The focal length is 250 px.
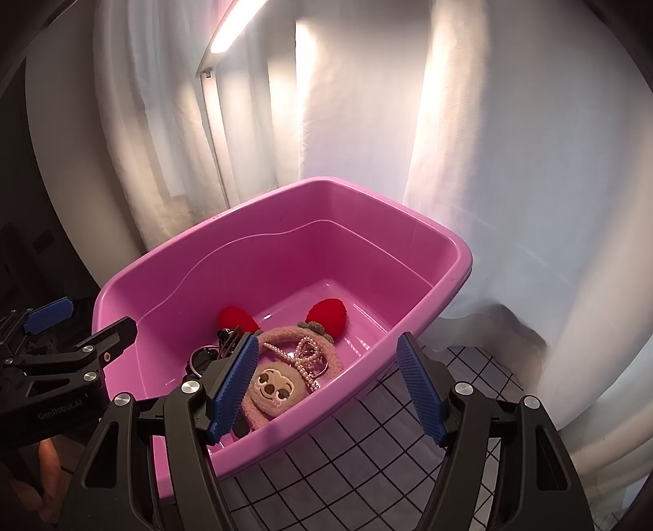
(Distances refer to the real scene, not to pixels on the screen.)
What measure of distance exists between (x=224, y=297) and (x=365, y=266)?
0.206 metres

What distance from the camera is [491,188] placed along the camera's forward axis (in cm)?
17.9

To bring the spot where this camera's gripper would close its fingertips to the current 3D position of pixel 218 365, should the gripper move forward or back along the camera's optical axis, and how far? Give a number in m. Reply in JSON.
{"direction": "back", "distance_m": 0.039}

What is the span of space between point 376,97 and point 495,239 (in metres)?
0.238

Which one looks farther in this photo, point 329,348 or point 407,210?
point 329,348

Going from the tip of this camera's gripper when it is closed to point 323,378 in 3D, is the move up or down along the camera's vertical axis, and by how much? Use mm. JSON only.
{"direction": "down", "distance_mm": 90}

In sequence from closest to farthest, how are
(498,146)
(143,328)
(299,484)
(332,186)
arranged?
(498,146) < (299,484) < (143,328) < (332,186)

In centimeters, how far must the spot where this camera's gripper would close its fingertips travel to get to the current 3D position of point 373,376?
3.4

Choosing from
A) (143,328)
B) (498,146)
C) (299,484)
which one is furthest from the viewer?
(143,328)

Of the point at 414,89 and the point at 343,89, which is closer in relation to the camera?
the point at 414,89

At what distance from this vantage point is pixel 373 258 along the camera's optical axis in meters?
0.336

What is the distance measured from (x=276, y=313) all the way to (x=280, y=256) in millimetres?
98

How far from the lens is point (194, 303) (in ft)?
1.000

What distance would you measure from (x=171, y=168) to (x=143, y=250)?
23.1 cm

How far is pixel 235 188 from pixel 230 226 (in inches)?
10.80

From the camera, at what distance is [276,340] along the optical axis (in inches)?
13.45

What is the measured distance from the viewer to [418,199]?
0.267m

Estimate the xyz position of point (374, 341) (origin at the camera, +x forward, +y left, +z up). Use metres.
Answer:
(0.358, -0.067, -0.088)

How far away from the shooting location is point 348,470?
237 mm

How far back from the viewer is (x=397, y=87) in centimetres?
25.3

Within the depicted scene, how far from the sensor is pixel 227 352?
305 mm

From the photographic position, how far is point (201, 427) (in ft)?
0.197

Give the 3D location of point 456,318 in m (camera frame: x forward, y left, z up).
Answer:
(0.305, -0.171, -0.050)

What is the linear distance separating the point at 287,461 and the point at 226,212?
0.316m

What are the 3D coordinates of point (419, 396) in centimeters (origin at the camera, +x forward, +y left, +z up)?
(8.5, -3.5, -4.4)

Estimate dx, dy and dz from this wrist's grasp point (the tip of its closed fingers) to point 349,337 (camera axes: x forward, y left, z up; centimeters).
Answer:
(23.8, -3.0, -4.8)
